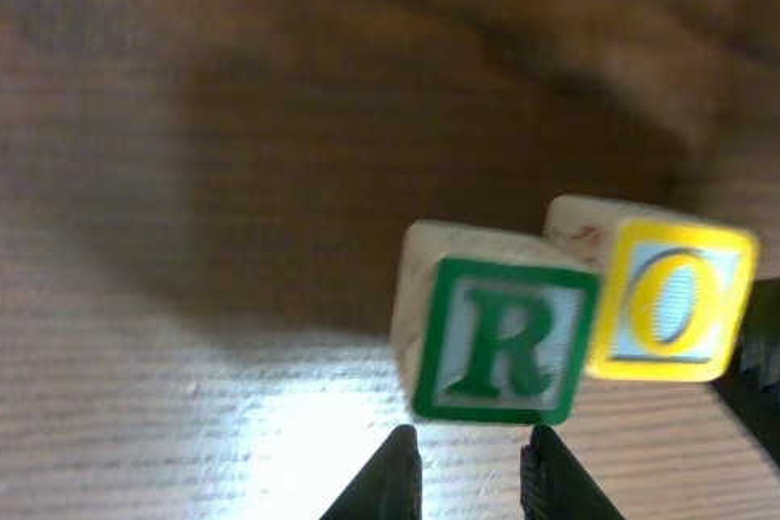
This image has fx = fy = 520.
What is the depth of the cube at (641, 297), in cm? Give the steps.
True size ≈ 3.1 cm
Opposite edges: (628, 377), (656, 208)
Size in pixels = √((656 − 628)² + (377 − 208)²) = 171 px
Distance = focal length × true size / size in pixels = 520 × 3.1 / 171 = 9.4 cm
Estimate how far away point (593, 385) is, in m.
0.13
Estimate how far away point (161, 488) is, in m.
0.11
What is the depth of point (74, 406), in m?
0.10
